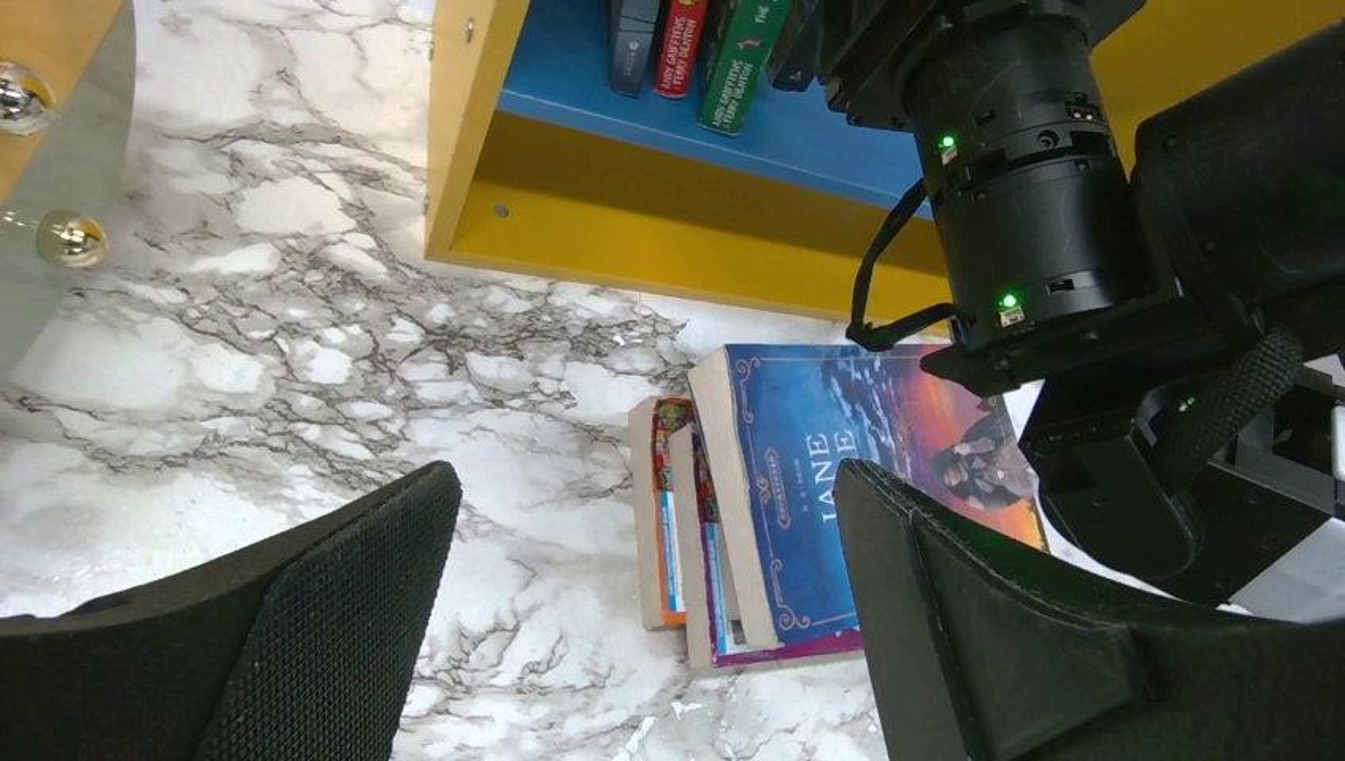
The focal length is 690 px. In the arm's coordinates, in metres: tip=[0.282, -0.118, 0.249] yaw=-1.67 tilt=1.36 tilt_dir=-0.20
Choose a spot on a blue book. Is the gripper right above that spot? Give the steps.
Blue book: pixel (800, 405)
Spot straight below the gripper: (452, 620)
Gap right in the image ≈ 0.145 m
Gap up in the image ≈ 0.103 m
Image right, in the arm's axes = (cos(yaw), sin(yaw)) = (cos(-1.67), sin(-1.67)) = (-0.099, -0.995)
Image up, in the arm's axes = (-sin(yaw), cos(yaw)) = (0.995, -0.099)
Move = gap right × image right + gap up × image up = 0.145 × (-0.099, -0.995) + 0.103 × (0.995, -0.099) = (0.088, -0.154) m
Target = tip + move = (0.282, -0.118) + (0.088, -0.154) = (0.370, -0.272) m
Distance to move = √(0.088² + (-0.154)²) = 0.177 m
Lined up (within 0.02 m)? 0.177 ≥ 0.02, so no
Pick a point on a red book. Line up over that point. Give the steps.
Red book: pixel (679, 43)
Spot straight below the gripper: (452, 620)
Gap right in the image ≈ 0.038 m
Gap up in the image ≈ 0.232 m
Image right, in the arm's axes = (cos(yaw), sin(yaw)) = (cos(-1.67), sin(-1.67)) = (-0.099, -0.995)
Image up, in the arm's axes = (-sin(yaw), cos(yaw)) = (0.995, -0.099)
Move = gap right × image right + gap up × image up = 0.038 × (-0.099, -0.995) + 0.232 × (0.995, -0.099) = (0.227, -0.061) m
Target = tip + move = (0.282, -0.118) + (0.227, -0.061) = (0.509, -0.179) m
Distance to move = √(0.227² + (-0.061)²) = 0.235 m
Lined up before the move (within 0.02 m)? 0.235 ≥ 0.02, so no
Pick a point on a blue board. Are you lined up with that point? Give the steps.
Blue board: pixel (797, 146)
Spot straight below the gripper: (452, 620)
Gap right in the image ≈ 0.126 m
Gap up in the image ≈ 0.239 m
Image right, in the arm's axes = (cos(yaw), sin(yaw)) = (cos(-1.67), sin(-1.67)) = (-0.099, -0.995)
Image up, in the arm's axes = (-sin(yaw), cos(yaw)) = (0.995, -0.099)
Move = gap right × image right + gap up × image up = 0.126 × (-0.099, -0.995) + 0.239 × (0.995, -0.099) = (0.225, -0.149) m
Target = tip + move = (0.282, -0.118) + (0.225, -0.149) = (0.507, -0.267) m
Distance to move = √(0.225² + (-0.149)²) = 0.270 m
Lined up (within 0.02 m)? 0.270 ≥ 0.02, so no
